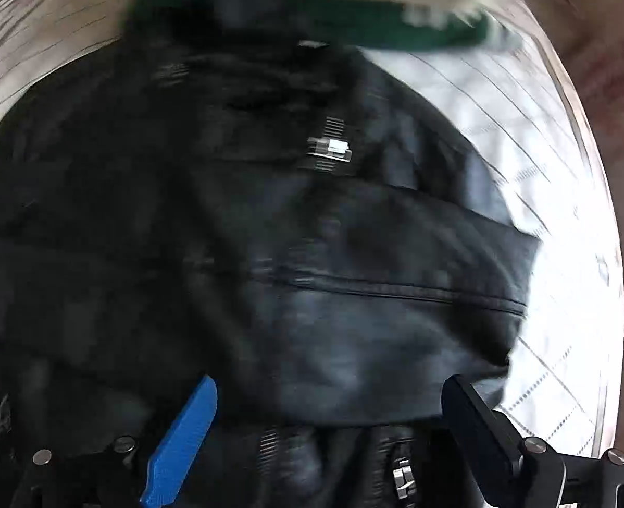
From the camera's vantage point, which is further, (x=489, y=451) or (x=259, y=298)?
(x=259, y=298)

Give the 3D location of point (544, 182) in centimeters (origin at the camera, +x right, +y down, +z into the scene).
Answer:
(23.0, -7.8, 25.8)

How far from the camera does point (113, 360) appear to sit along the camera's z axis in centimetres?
13.7

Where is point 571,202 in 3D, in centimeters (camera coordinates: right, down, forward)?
(27.6, -6.5, 26.4)

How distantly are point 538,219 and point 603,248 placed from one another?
0.460 ft

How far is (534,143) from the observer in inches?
10.60

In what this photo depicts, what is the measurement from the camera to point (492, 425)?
7.2 cm

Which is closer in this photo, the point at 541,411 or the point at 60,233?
the point at 60,233

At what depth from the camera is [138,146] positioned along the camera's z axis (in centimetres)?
16.9

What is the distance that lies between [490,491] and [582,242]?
318 mm

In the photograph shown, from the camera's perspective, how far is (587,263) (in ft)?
0.824

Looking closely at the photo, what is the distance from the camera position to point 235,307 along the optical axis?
15.1 cm

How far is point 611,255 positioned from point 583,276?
0.092 meters

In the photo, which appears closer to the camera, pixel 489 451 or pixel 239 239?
pixel 489 451

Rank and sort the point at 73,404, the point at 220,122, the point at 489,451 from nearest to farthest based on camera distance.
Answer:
1. the point at 489,451
2. the point at 73,404
3. the point at 220,122

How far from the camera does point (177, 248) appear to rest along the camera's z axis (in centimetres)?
15.5

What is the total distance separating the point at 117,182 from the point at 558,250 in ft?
1.166

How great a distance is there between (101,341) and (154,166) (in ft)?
0.327

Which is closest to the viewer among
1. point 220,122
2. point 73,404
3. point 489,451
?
point 489,451

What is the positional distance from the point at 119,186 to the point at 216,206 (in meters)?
0.064

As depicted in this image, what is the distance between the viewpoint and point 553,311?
225 mm

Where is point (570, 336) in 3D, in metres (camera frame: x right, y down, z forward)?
(0.241, 0.071, 0.225)

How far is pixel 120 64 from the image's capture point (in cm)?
19.1
